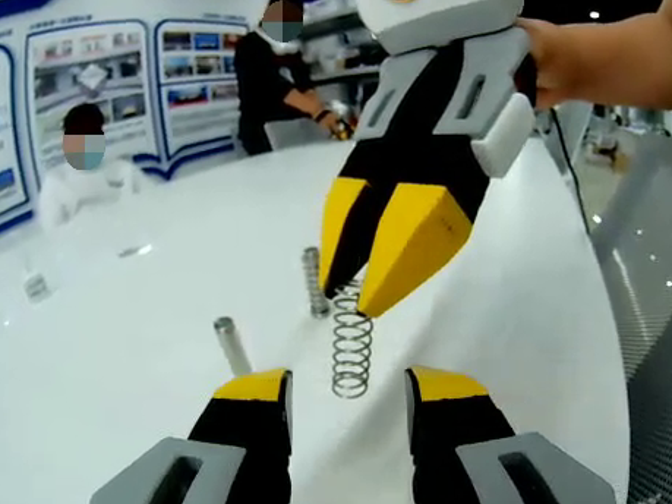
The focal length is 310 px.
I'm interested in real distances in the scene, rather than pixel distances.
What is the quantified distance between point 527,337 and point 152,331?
314 millimetres

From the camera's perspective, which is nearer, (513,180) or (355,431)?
(355,431)

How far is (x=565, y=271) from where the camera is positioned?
0.830 feet

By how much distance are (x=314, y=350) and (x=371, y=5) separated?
22.0 centimetres

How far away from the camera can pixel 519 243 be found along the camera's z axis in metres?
0.32

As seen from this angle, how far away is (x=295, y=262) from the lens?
0.35 meters

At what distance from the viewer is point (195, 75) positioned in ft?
6.64

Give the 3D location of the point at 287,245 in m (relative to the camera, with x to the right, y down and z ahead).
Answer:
(-0.062, -0.008, 0.394)

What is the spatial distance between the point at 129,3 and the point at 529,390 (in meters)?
2.73

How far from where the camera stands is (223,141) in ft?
7.95

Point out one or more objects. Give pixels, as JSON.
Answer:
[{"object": "spring", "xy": [352, 350]}]

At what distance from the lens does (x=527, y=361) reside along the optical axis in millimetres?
174

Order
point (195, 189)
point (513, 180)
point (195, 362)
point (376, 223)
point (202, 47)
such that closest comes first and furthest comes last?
1. point (376, 223)
2. point (195, 362)
3. point (513, 180)
4. point (195, 189)
5. point (202, 47)

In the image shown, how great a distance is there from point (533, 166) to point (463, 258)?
54.9cm

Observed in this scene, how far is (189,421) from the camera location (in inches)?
6.35

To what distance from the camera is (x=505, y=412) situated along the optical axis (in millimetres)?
145

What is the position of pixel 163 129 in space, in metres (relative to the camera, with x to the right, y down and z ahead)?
(-1.319, -0.894, 1.952)

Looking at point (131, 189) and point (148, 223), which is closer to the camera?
point (148, 223)
